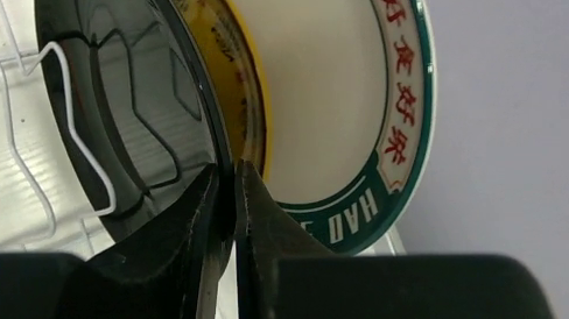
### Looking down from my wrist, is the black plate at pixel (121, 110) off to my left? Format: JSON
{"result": true}

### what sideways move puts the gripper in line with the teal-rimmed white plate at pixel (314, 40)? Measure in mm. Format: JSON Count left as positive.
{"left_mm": -36}

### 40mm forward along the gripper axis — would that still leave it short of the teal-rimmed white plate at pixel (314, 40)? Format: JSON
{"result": true}

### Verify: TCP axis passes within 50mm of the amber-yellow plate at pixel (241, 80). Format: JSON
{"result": true}

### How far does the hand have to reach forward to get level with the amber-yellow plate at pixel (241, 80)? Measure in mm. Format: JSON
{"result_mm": 61}

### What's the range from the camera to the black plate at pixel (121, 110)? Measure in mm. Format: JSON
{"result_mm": 210}

